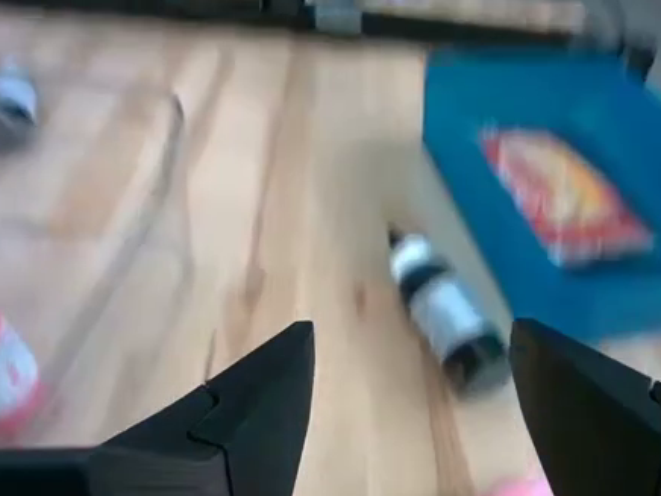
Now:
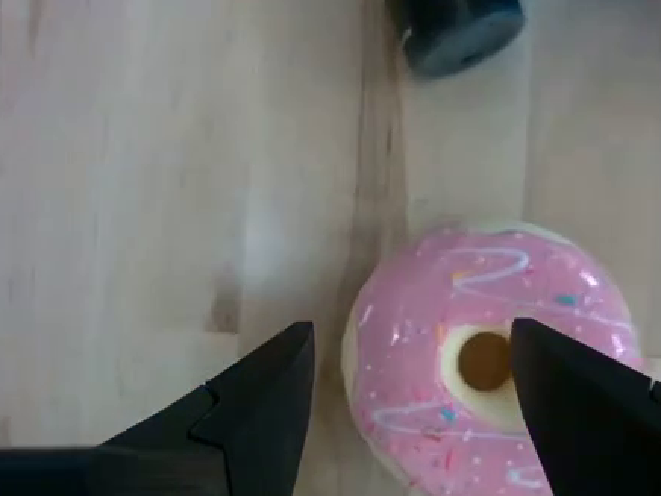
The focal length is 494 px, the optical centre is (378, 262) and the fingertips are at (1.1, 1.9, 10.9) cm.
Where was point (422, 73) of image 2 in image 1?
[464, 398]
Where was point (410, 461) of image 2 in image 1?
out of view
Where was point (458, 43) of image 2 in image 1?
[487, 377]
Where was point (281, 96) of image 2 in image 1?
[382, 413]
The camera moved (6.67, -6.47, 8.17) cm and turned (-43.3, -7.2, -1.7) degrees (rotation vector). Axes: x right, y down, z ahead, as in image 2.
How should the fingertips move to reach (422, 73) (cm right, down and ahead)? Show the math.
Same point in image 1: (464, 398)
Lens distortion: small
Without the rotation = (464, 398) rotated by (43.3, 7.2, 1.7) degrees = (545, 2)
Disparity in x = 545 − 422 = 123 px
Pixels from centre = 545 − 378 = 167 px
Depth = (focal length × move right − pixels from centre × move ahead) / disparity = (494 × 6.67 − 167 × 8.17) / 123 = (3294.98 − 1364.39) / 123 = 1930.59 / 123 = 15.7 cm
Right of the camera = (x − centre x) × depth / focal length = (422 − 378) × 15.7 / 494 = 1.4 cm
Down from the camera = (y − centre y) × depth / focal length = (73 − 262) × 15.7 / 494 = -6.0 cm
Offset = (right, down, depth) − fingertips = (1.4, -6.0, 15.7) − (1.1, 1.9, 10.9) = (0.3, -7.9, 4.8) cm
Is that point where the fingertips would close? no
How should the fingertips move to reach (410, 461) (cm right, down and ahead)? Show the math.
Same point in image 1: out of view, so can't triangulate
Depth by eye ≈ 13.0 cm
Right of the camera = (x − centre x) × depth / focal length = (410 − 378) × 13.0 / 494 = 0.8 cm
Down from the camera = (y − centre y) × depth / focal length = (461 − 262) × 13.0 / 494 = 5.2 cm
Offset = (right, down, depth) − fingertips = (0.8, 5.2, 13.0) − (1.1, 1.9, 10.9) = (-0.3, 3.3, 2.1) cm
Is that point where the fingertips would close? no
